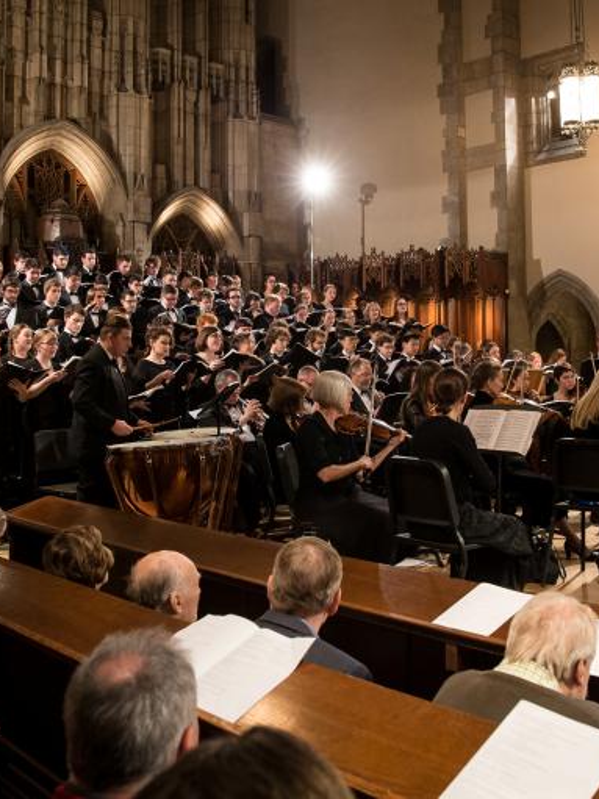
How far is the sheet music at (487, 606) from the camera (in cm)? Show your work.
Edges: (432, 622), (532, 594)
True size ≈ 29.6 cm
Size in pixels = √((532 − 432)² + (622 − 594)²) = 104 px
Focal length ≈ 930 px
Depth = focal length × true size / size in pixels = 930 × 29.6 / 104 = 264.7 cm
